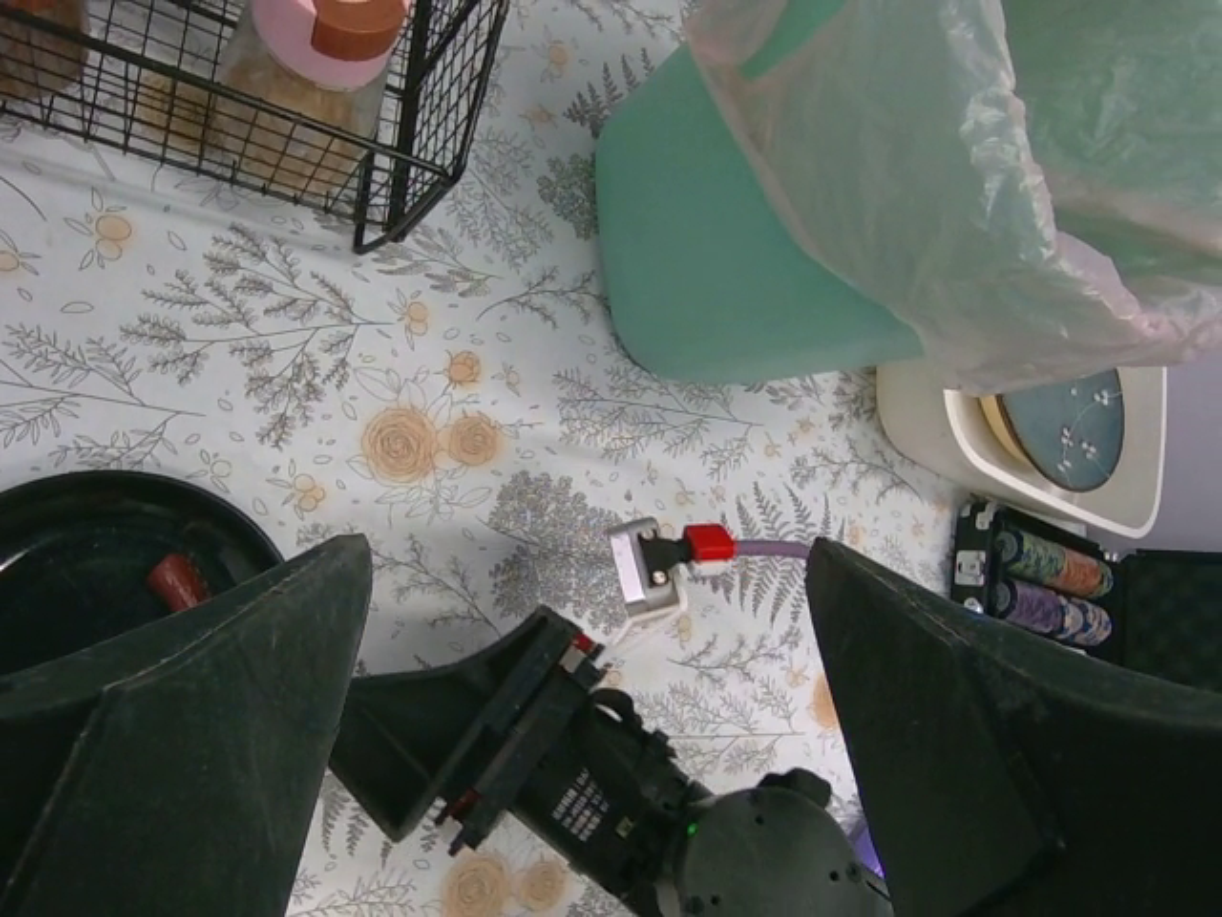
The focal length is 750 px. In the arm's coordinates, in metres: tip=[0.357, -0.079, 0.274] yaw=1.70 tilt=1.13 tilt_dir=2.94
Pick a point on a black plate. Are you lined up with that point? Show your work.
Black plate: pixel (83, 535)
Spot straight below the gripper: (294, 564)
Error right in the picture ≈ -0.085 m
Error up in the picture ≈ 0.010 m
Picture right, in the arm's axes = (cos(yaw), sin(yaw)) = (cos(1.70), sin(1.70)) = (-0.129, 0.992)
Picture up, in the arm's axes = (-sin(yaw), cos(yaw)) = (-0.992, -0.129)
Move = error right × picture right + error up × picture up = -0.085 × (-0.129, 0.992) + 0.010 × (-0.992, -0.129) = (0.001, -0.086) m
Target = tip + move = (0.357, -0.079) + (0.001, -0.086) = (0.358, -0.165) m
Length of the move = √(0.001² + (-0.086)²) = 0.086 m
Lined up (within 0.02 m)? 0.086 ≥ 0.02, so no
